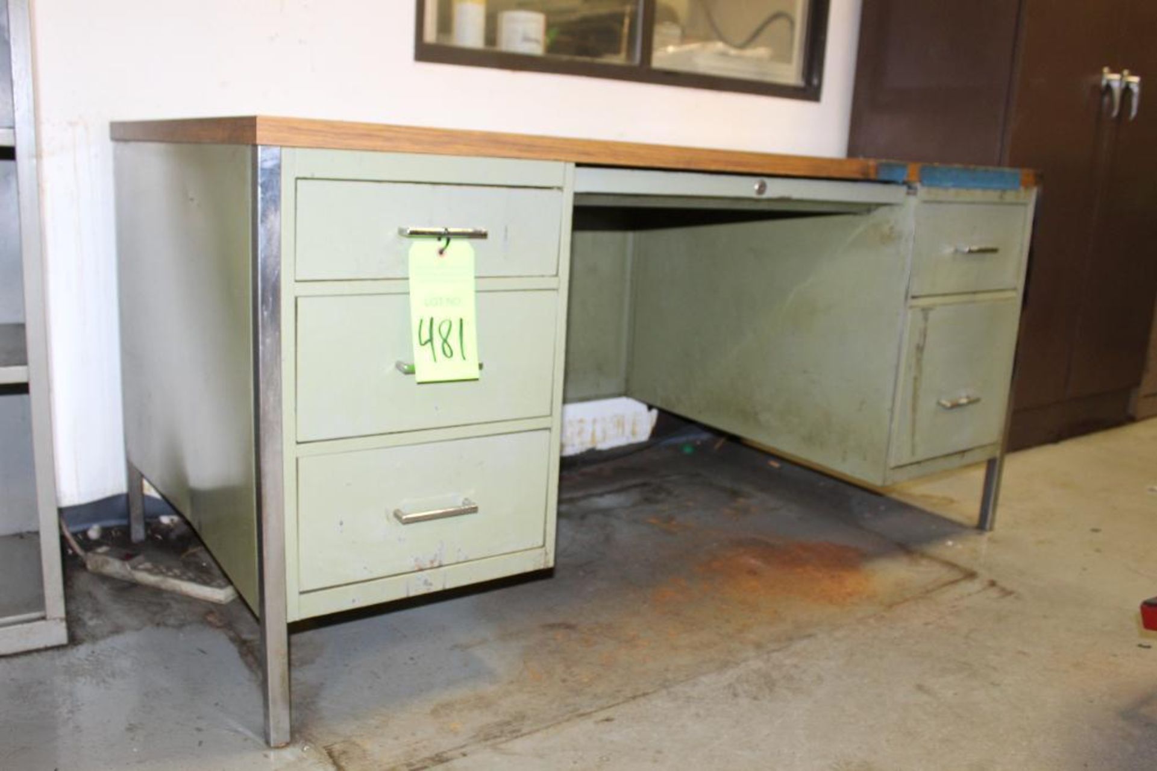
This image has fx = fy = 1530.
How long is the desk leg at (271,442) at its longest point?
2.6 ft
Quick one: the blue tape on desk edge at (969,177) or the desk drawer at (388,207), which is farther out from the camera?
the blue tape on desk edge
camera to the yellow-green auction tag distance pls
7.0 ft
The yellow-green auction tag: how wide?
0.3 ft
